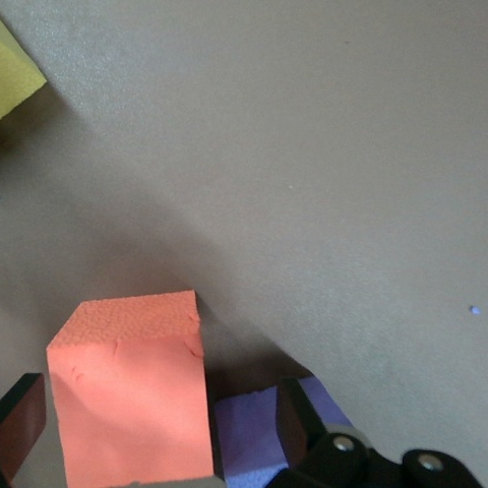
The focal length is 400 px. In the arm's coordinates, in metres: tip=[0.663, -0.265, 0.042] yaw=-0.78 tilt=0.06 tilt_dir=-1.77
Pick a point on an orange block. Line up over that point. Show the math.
Orange block: pixel (129, 391)
Spot straight below the gripper: (161, 397)
Error right in the picture ≈ -0.011 m
Error up in the picture ≈ 0.010 m
Picture right, in the arm's axes = (cos(yaw), sin(yaw)) = (cos(-0.78), sin(-0.78)) = (0.711, -0.703)
Picture up, in the arm's axes = (-sin(yaw), cos(yaw)) = (0.703, 0.711)
Move = error right × picture right + error up × picture up = -0.011 × (0.711, -0.703) + 0.010 × (0.703, 0.711) = (-0.001, 0.015) m
Target = tip + move = (0.663, -0.265) + (-0.001, 0.015) = (0.662, -0.250) m
Length of the move = √((-0.001)² + 0.015²) = 0.015 m
Already lined up (within 0.02 m)? 0.015 < 0.02, so yes
